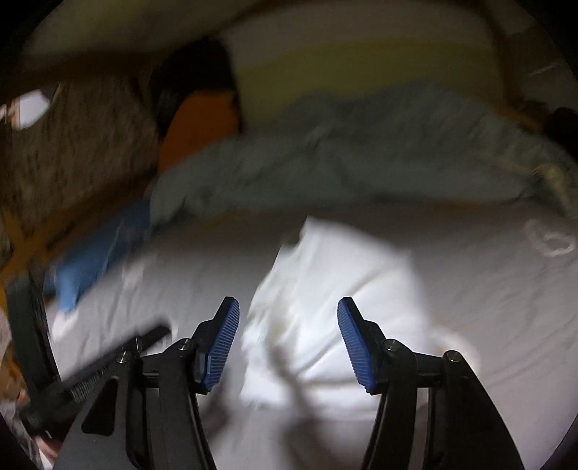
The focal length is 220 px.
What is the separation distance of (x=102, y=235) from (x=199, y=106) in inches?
27.39

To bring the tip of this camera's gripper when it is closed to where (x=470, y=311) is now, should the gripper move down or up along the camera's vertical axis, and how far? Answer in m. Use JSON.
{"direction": "down", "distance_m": 0.038}

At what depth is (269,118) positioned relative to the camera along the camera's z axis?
94.6 cm

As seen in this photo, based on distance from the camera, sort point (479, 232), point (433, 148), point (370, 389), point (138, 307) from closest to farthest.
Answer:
point (370, 389) < point (479, 232) < point (138, 307) < point (433, 148)

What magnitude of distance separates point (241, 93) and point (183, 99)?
1.031ft

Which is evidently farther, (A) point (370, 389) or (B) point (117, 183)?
(B) point (117, 183)

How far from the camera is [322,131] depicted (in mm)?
576

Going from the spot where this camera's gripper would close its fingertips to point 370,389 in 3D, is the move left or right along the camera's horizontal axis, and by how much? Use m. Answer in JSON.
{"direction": "right", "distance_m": 0.027}

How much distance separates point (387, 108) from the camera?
0.645 meters

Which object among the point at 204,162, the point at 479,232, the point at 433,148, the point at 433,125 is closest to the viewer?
the point at 479,232

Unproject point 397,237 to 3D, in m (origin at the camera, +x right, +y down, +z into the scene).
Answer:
(0.186, -0.011, 0.347)

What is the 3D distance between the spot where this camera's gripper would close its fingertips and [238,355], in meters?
0.140

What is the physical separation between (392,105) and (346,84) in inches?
11.13

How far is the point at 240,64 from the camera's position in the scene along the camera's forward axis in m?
0.812

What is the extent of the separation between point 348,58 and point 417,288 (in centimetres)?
101.5

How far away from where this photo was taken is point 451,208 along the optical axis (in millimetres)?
370

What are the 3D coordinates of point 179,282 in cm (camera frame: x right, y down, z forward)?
(-20.4, 7.2, 37.6)

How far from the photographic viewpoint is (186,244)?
1.698ft

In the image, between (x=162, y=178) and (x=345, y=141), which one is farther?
(x=162, y=178)

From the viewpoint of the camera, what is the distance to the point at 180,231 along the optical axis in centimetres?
61.3

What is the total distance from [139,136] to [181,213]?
1.889 ft

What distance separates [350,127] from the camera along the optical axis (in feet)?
1.842

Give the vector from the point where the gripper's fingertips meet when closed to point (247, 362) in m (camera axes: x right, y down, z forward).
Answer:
(-0.045, 0.090, 0.082)

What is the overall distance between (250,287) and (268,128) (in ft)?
2.582

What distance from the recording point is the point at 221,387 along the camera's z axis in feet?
0.619

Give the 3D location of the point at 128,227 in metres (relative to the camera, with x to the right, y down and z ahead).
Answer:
(-0.529, -0.056, 0.597)
